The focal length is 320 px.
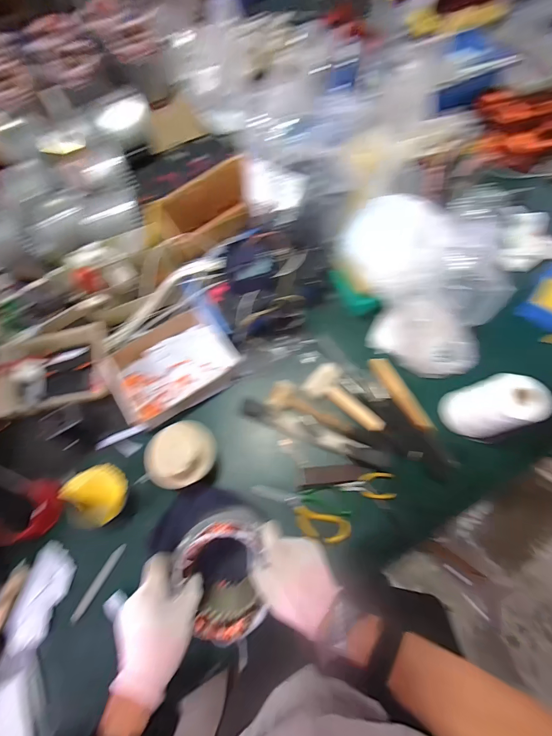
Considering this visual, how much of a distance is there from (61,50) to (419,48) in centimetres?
108.1

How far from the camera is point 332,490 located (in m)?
0.648

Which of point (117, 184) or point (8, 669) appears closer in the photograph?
point (8, 669)

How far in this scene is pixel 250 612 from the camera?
0.446m

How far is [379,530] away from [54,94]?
5.030ft

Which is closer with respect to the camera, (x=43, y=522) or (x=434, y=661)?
(x=434, y=661)

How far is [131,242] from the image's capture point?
2.392ft

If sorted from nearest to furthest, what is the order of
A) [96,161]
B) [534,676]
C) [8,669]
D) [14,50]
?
[8,669], [96,161], [14,50], [534,676]

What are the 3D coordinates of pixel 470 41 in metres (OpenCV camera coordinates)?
(0.606, -1.023, 1.042)

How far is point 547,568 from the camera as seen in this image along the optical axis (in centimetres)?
137.7

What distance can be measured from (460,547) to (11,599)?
1.081 meters

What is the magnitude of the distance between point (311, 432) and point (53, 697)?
0.662 m

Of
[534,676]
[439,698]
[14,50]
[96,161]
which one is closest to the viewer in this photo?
[439,698]

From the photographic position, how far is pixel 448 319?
686 mm

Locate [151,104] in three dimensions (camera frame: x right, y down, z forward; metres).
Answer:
(-0.398, -0.841, 1.021)

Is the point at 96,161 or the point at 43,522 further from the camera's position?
the point at 96,161

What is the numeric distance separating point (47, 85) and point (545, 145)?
1.478m

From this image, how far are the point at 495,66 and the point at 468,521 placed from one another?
1.503 meters

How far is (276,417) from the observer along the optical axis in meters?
0.687

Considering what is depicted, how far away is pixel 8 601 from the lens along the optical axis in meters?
0.583

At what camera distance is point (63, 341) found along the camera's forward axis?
0.729 meters

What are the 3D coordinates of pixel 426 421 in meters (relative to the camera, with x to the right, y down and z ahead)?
(0.310, 0.112, 0.674)

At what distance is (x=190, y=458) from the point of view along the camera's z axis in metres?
0.539
